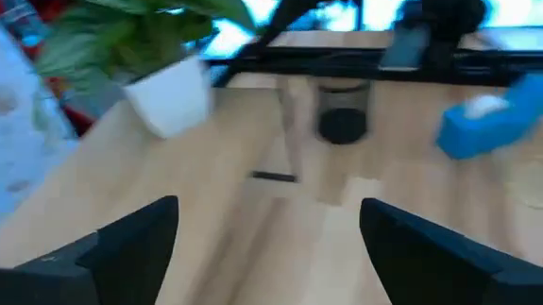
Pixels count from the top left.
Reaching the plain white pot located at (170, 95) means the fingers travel 8.0 cm to the left, 1.3 cm up and 19.5 cm forward.
